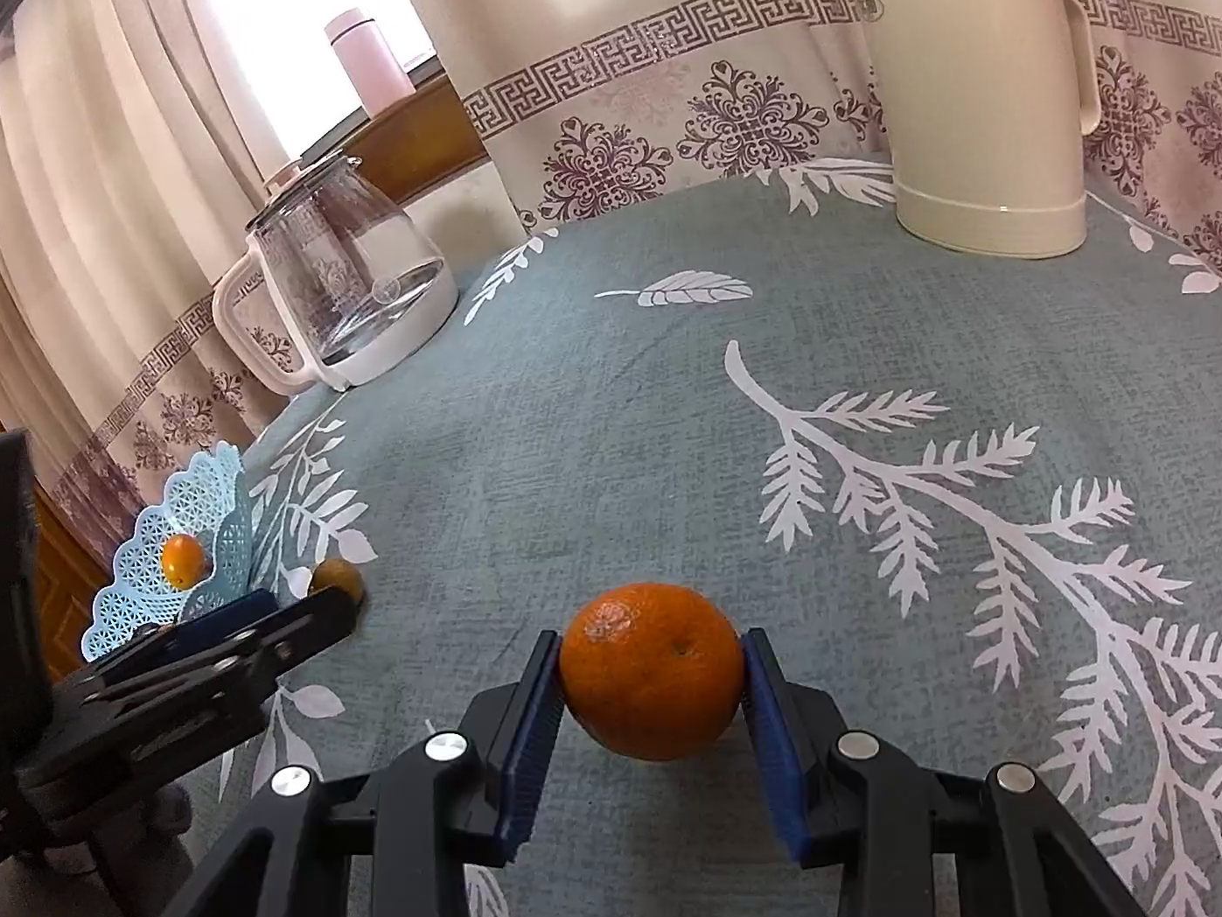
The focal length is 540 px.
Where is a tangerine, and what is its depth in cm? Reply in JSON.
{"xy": [649, 657], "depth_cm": 10.1}
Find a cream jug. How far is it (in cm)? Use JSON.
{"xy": [1009, 184], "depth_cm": 19.1}
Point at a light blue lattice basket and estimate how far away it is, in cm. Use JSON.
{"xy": [207, 500], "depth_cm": 30.2}
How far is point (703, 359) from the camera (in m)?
0.228
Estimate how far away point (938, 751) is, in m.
0.101
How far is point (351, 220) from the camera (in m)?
0.346
